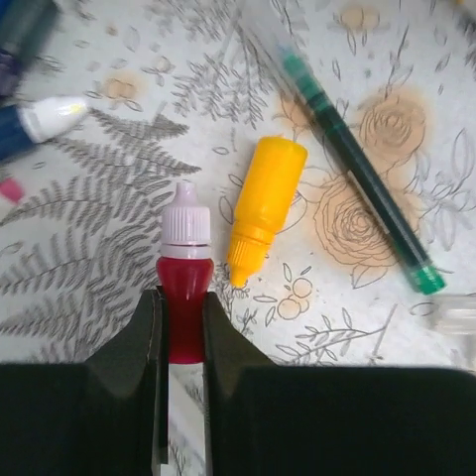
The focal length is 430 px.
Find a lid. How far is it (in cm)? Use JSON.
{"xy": [185, 215], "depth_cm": 13.7}
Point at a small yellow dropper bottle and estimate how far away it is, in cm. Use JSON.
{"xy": [279, 159], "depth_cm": 16.5}
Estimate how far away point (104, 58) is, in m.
0.196
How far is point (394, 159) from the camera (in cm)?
17.9
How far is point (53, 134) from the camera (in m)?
0.188
